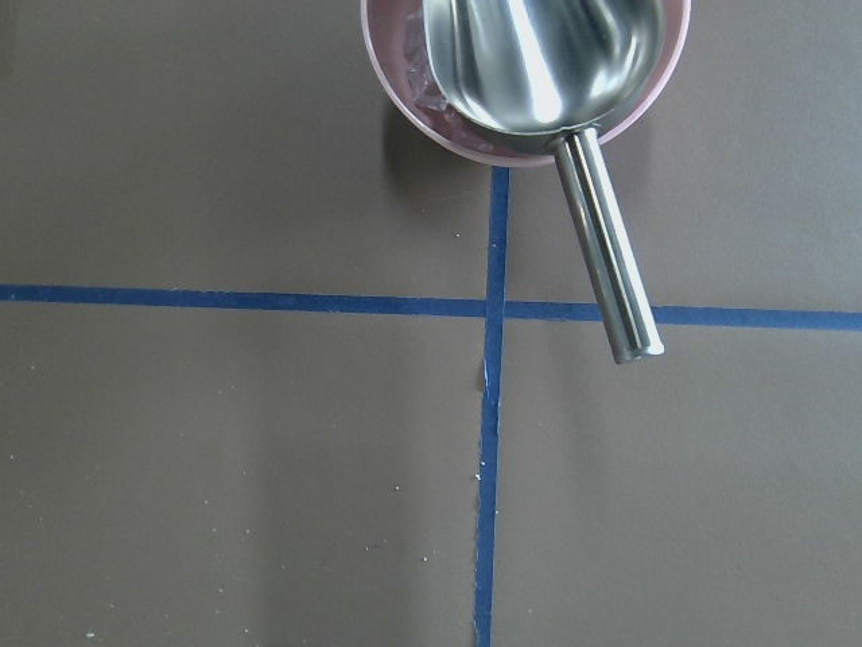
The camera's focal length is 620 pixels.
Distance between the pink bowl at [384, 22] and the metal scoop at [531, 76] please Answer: 0.086 meters
